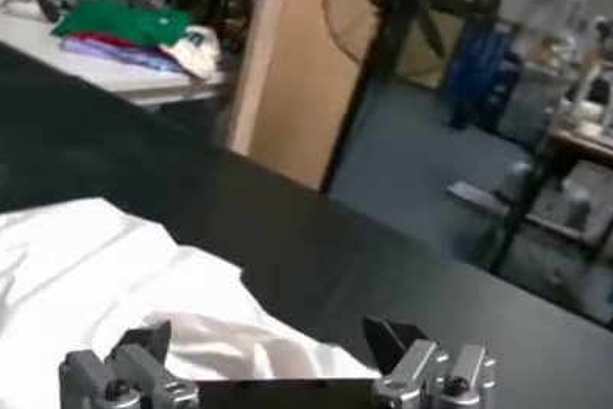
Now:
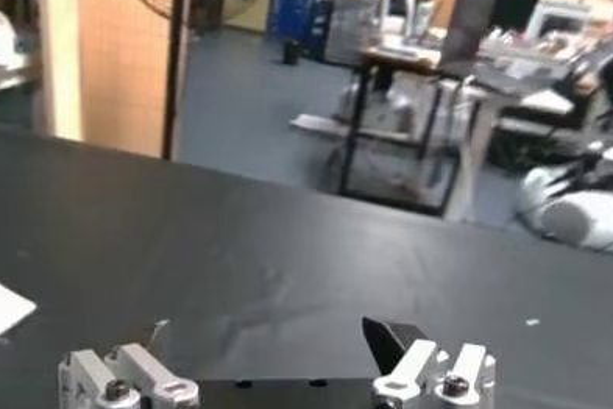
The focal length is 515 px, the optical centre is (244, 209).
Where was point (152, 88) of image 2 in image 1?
[321, 125]
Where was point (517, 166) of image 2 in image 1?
out of view
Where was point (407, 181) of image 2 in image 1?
[567, 283]
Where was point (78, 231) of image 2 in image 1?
[262, 259]
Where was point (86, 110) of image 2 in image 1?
[257, 133]
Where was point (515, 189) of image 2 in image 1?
out of view
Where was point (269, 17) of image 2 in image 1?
[444, 77]
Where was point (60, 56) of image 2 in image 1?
[251, 79]
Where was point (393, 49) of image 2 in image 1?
[591, 138]
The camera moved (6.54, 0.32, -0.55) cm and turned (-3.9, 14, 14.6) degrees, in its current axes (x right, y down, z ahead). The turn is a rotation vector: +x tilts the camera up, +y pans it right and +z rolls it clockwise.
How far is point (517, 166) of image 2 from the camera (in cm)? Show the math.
Match in image 1: out of view, so can't triangulate
Depth ~ 347.4 cm
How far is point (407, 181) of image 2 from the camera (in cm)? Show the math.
Match in image 1: (567, 283)
Lens distortion: small
Without the rotation = (567, 283) rotated by (3.9, -14, -14.6) degrees = (416, 182)
Shift in x = 416 - 407 = 9 px, too small to triangulate
Depth ~ 300.3 cm
